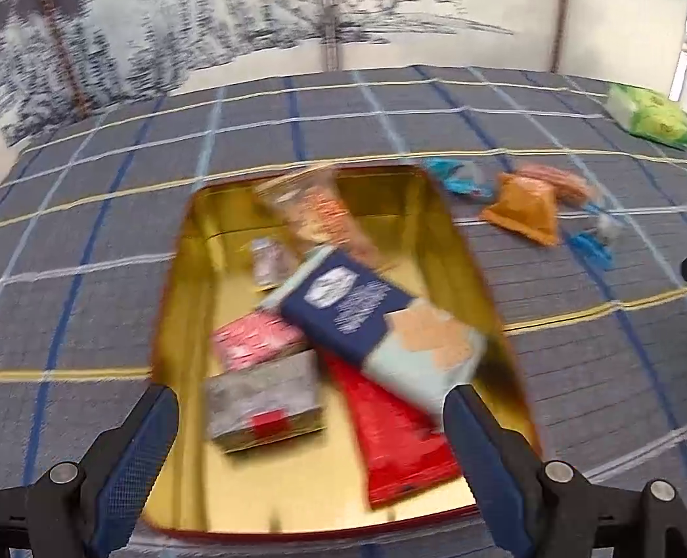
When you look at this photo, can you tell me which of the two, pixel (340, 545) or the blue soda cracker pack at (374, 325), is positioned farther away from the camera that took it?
blue soda cracker pack at (374, 325)

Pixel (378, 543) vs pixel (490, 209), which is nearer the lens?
pixel (378, 543)

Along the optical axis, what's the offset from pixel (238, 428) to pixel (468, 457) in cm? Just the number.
-8.9

